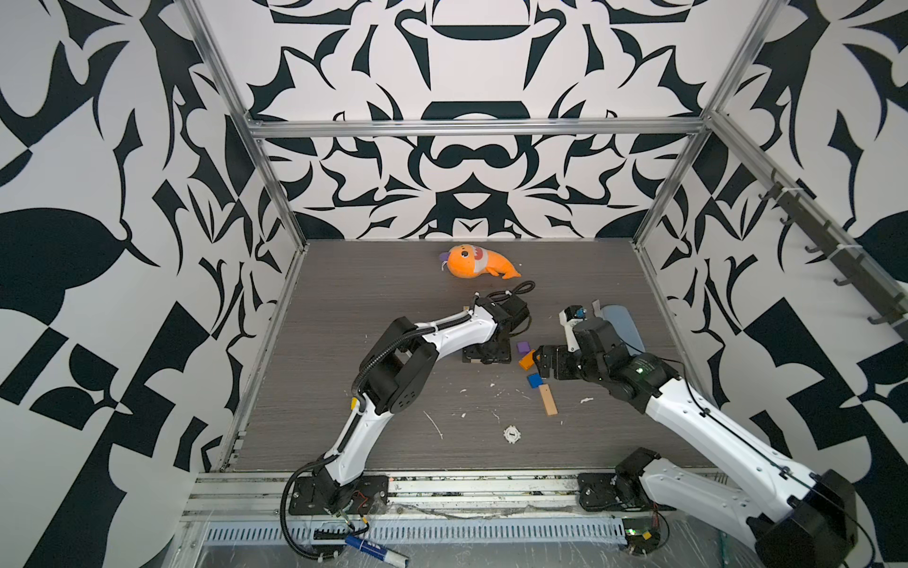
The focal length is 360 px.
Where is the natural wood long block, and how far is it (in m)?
(548, 398), 0.883 m
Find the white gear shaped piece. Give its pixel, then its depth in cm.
(511, 433), 83.3 cm
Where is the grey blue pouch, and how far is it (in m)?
(619, 318), 1.014 m
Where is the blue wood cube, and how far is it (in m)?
(535, 381), 0.903 m
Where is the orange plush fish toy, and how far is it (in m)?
(462, 261), 1.066 m
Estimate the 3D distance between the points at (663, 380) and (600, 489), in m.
0.363
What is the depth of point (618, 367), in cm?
59.9
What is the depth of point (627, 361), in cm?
60.7
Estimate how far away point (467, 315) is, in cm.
64.9
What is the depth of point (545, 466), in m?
0.789
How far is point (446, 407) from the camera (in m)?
0.875
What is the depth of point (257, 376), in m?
0.990
